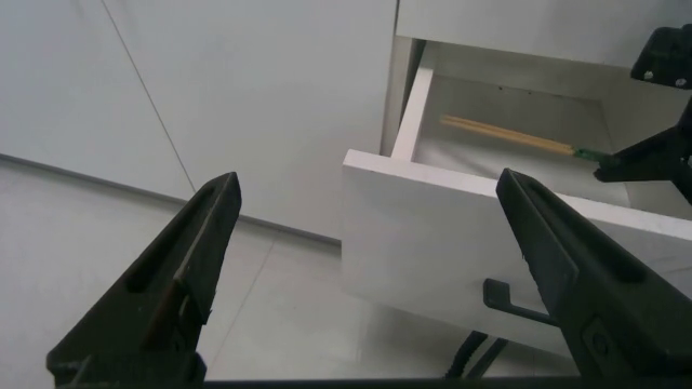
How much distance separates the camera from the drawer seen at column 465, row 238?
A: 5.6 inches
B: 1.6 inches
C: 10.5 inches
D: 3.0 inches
C

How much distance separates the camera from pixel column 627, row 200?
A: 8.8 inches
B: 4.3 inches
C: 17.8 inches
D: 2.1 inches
C

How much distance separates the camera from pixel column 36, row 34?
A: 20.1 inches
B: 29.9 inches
A

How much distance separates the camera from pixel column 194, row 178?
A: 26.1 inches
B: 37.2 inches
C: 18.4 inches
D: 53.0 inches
A

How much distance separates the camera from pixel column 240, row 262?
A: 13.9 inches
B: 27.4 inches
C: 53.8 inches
B

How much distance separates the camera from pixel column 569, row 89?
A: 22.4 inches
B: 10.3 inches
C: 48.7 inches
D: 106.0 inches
A

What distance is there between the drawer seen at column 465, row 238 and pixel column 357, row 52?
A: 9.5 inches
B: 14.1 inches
A

